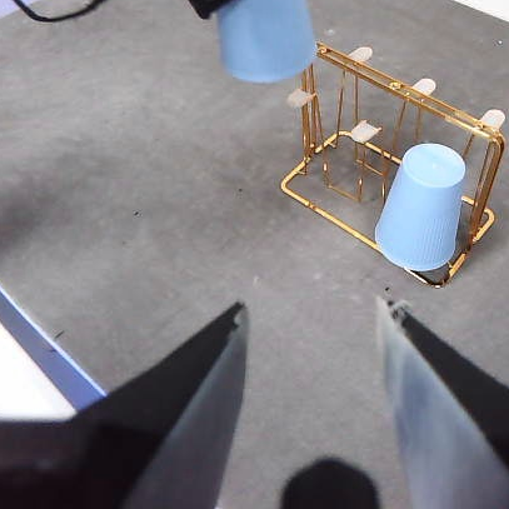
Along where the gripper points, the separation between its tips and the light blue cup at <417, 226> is 36.3 cm.
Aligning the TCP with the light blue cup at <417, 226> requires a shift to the right.
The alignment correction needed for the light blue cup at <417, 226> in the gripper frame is 8.5 cm right and 12.9 cm down.
